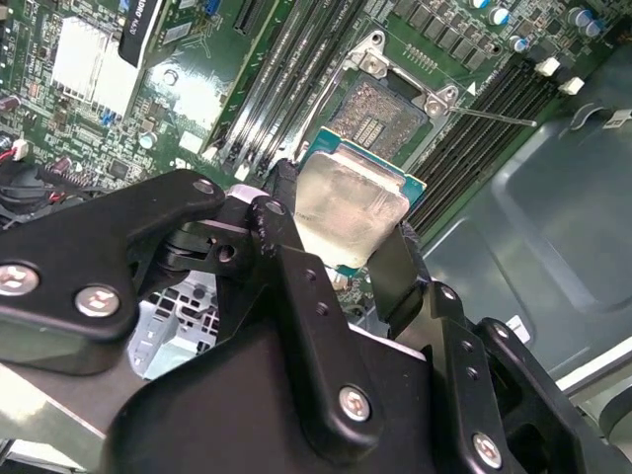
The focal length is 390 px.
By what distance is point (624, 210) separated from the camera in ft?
0.586

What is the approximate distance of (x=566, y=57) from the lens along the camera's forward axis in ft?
0.722

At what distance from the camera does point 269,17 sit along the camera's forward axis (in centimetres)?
18.8

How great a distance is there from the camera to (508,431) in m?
0.096

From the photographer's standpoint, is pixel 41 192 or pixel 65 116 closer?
pixel 65 116

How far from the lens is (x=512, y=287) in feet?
0.700

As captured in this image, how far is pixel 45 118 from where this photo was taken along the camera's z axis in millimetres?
251

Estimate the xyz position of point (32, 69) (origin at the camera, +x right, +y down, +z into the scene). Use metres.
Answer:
(-0.170, -0.100, 0.234)

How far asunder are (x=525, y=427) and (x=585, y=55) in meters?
0.225

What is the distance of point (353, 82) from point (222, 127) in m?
0.082

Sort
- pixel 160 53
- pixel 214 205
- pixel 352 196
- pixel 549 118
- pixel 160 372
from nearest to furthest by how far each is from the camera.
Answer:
pixel 214 205, pixel 352 196, pixel 160 53, pixel 549 118, pixel 160 372

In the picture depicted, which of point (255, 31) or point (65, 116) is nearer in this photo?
point (255, 31)

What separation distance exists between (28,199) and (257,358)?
0.923 ft

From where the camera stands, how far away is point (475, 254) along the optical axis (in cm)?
25.2

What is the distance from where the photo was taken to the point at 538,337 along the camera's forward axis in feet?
0.608

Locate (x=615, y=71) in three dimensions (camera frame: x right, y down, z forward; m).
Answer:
(0.168, -0.091, 0.216)

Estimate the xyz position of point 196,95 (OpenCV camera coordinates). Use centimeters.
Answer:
(-7.3, -8.6, 24.1)

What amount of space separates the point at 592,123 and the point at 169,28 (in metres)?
0.226

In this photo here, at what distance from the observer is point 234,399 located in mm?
60

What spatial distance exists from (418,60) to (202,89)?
0.130m

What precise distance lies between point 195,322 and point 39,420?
0.940 feet

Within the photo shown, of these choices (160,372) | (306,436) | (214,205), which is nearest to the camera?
(306,436)
